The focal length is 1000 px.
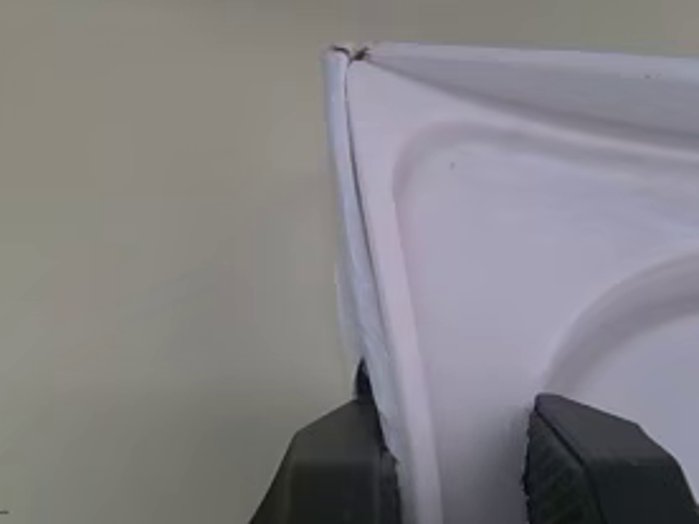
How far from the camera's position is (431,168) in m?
0.11

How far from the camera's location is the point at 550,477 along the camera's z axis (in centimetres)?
7.6

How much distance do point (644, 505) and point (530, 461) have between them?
0.01 meters

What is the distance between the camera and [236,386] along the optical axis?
120mm

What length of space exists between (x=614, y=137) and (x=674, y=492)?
0.177 ft

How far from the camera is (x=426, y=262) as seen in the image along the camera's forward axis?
0.10m

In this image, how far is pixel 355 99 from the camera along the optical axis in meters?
0.11

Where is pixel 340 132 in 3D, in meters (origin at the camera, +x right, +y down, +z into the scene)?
(-0.001, -0.014, 0.111)

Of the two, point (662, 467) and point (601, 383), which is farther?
point (601, 383)

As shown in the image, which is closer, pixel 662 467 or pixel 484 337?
pixel 662 467

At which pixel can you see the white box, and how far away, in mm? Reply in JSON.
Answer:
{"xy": [363, 236], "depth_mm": 104}

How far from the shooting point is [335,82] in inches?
4.46

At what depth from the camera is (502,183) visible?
11.1 cm

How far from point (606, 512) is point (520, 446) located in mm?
26

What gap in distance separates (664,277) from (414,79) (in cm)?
3.5

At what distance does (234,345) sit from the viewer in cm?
12.3

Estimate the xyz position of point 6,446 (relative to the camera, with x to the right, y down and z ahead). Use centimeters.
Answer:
(-4.0, 2.2, 11.6)
